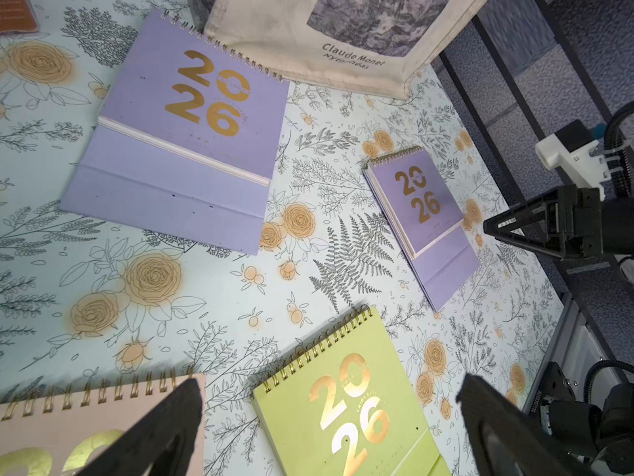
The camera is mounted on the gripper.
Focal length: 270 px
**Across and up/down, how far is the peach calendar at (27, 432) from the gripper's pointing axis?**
Left: 17.8 centimetres / down: 7.9 centimetres.

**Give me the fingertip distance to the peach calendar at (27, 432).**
19.7 centimetres.

